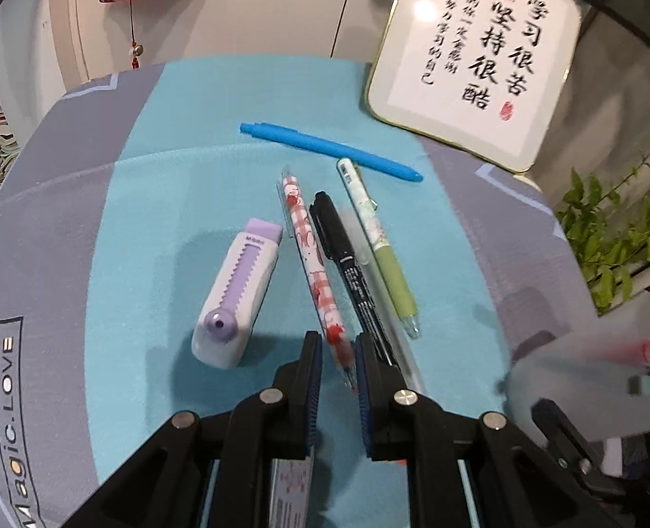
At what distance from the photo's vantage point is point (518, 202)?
228 millimetres

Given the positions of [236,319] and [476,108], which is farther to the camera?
[476,108]

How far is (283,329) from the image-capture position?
5.50 inches

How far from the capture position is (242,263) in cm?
13.7

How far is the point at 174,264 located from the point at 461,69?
27.5 cm

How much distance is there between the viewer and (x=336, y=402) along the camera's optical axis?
127 mm

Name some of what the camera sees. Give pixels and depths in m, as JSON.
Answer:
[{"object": "blue mat", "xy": [153, 197], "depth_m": 0.161}, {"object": "black marker", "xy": [351, 263], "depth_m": 0.154}, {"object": "framed calligraphy sign", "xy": [478, 60], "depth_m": 0.188}, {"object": "green-grip pen", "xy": [379, 244], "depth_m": 0.165}, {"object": "white-purple eraser holder", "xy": [235, 291], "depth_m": 0.129}, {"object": "red-and-white patterned pen", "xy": [313, 263], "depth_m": 0.149}]

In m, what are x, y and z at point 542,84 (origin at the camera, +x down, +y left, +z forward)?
(-0.184, -0.215, 0.185)

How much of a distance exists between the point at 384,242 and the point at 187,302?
113mm

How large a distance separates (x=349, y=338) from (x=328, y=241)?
0.180ft

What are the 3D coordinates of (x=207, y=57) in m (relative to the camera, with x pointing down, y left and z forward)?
(-0.251, 0.148, 0.264)

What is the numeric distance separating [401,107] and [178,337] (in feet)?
0.811

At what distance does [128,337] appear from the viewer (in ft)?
0.397

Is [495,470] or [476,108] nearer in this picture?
[495,470]

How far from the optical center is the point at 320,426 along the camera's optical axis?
12.0cm

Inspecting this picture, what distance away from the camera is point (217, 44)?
39.4 cm

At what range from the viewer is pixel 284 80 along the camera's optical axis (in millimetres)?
251

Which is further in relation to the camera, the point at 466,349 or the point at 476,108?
the point at 476,108
